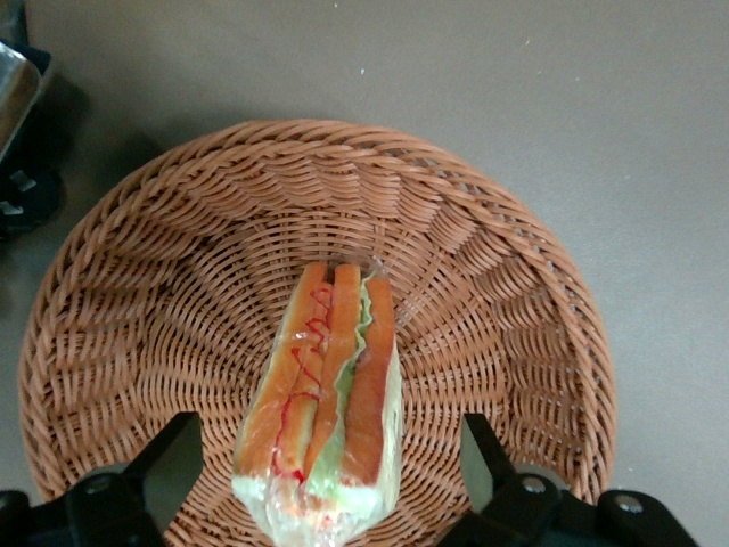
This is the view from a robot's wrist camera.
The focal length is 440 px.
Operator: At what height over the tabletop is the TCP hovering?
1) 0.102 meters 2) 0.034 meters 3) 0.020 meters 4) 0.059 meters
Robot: 1)
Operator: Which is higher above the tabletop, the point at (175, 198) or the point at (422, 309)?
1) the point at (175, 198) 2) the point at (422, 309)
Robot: 1)
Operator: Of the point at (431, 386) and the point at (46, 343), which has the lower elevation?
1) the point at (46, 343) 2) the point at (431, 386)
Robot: 2)
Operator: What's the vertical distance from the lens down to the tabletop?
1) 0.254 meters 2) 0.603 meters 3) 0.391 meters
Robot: 1)
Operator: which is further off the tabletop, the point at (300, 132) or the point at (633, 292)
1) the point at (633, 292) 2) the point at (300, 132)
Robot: 2)
